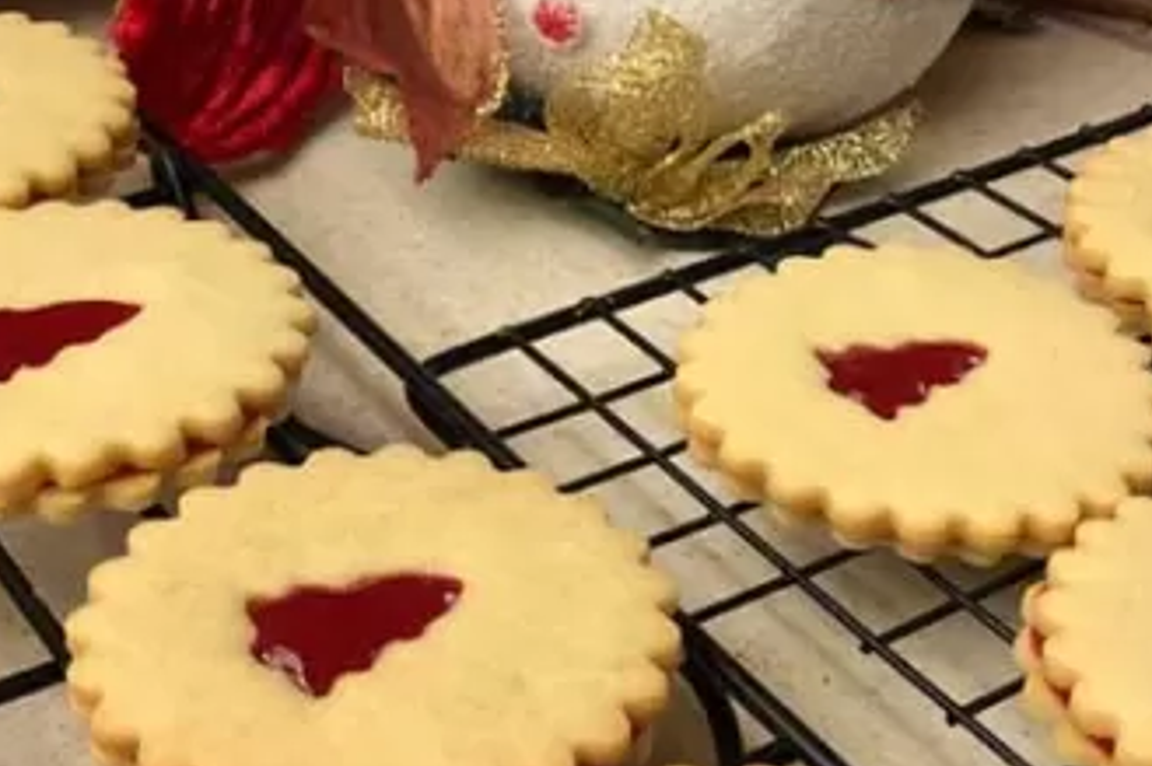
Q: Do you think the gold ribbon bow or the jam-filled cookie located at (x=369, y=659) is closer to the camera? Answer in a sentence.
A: Weighing the gold ribbon bow against the jam-filled cookie located at (x=369, y=659) for camera distance, the nearer is the jam-filled cookie.
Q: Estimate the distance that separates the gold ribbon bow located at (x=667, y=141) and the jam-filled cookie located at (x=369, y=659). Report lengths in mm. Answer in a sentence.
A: The real-world distance between the gold ribbon bow located at (x=667, y=141) and the jam-filled cookie located at (x=369, y=659) is approximately 126 mm.
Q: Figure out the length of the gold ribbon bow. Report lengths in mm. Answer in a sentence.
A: The span of the gold ribbon bow along its longest direction is 78 mm.
